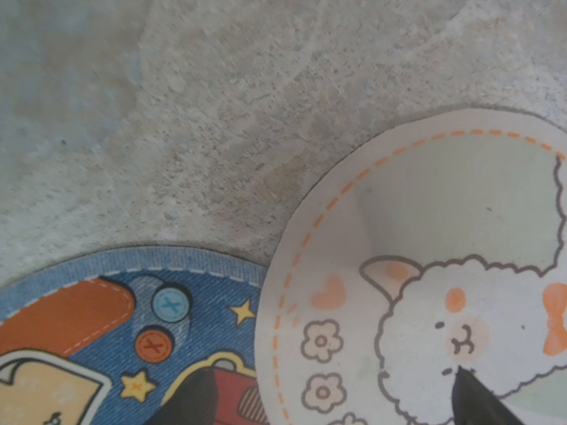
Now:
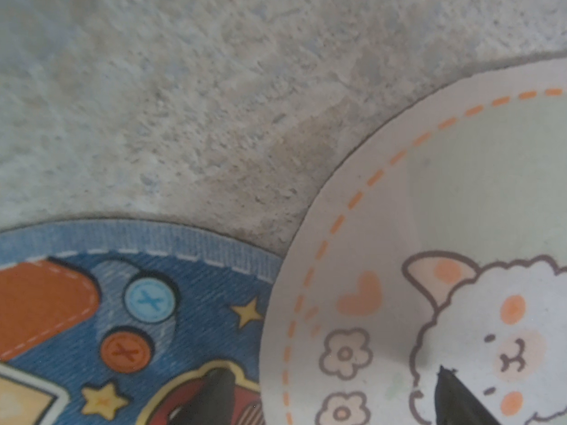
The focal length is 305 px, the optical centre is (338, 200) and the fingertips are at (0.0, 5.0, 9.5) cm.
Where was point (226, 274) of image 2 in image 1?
[225, 282]
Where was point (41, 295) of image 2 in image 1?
[94, 305]
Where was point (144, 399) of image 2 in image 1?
[167, 383]
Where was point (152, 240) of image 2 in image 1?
[172, 259]
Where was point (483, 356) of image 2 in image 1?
[437, 340]
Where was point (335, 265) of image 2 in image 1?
[307, 271]
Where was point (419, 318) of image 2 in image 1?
[378, 310]
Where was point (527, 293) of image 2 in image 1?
[465, 285]
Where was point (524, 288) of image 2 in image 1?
[462, 281]
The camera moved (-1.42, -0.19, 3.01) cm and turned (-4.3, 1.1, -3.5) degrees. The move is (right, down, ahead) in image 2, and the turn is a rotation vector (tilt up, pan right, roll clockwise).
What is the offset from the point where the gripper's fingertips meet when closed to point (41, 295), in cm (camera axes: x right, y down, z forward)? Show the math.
In image 1: (94, 305)
Lens distortion: small
With the camera's turn undone = (94, 305) rotated by (4.3, -1.1, 3.5) degrees = (84, 266)
Disparity in x = 84 - 41 = 43 px
Pixels from centre = 84 - 338 = -254 px
Depth = (focal length * move right - pixels from centre * move ahead) / disparity = (305 * (-1.42) - (-254) * 3.01) / 43 = (-433.1 - (-764.54)) / 43 = 331.44 / 43 = 7.7 cm
Right of the camera ~ -7.5 cm
Down from the camera ~ 2.2 cm
From the fingertips = (right, down, depth) - fingertips = (-7.5, 2.2, 7.7) - (0.0, 5.0, 9.5) = (-7.5, -2.8, -1.8) cm
Would the fingertips close on that exact spot? no
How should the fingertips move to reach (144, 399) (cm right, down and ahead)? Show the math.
In image 1: (167, 383)
Lens distortion: small
With the camera's turn undone = (167, 383) rotated by (4.3, -1.1, 3.5) degrees = (156, 345)
Disparity in y = 345 - 399 = -54 px
Pixels from centre = 345 - 200 = 145 px
Depth = (focal length * move down - pixels from centre * move ahead) / disparity = (305 * (-0.19) - 145 * 3.01) / (-54) = (-57.95 - 436.45) / (-54) = -494.4 / (-54) = 9.2 cm
Right of the camera ~ -5.8 cm
Down from the camera ~ 5.6 cm
From the fingertips = (right, down, depth) - fingertips = (-5.8, 5.6, 9.2) - (0.0, 5.0, 9.5) = (-5.8, 0.6, -0.3) cm
Would the fingertips close on that exact spot? no
